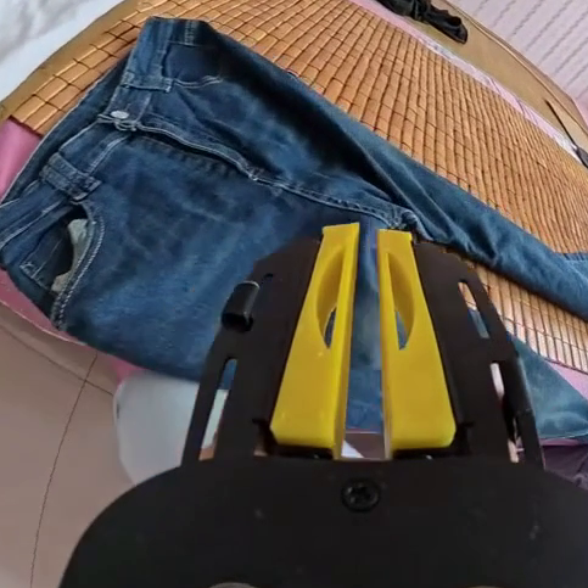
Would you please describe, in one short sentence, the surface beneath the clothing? The clothing is lying on a brown mat made of small rectangular tiles.
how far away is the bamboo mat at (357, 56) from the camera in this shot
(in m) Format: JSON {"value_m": 0.649}
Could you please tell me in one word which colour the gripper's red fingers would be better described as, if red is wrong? Yellow
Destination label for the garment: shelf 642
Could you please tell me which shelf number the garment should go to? The garment should go to shelf 642.
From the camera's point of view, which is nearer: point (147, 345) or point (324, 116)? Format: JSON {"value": "point (147, 345)"}
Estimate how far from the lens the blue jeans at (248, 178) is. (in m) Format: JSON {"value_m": 0.380}
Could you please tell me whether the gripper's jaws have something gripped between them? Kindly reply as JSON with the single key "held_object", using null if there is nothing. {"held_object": null}
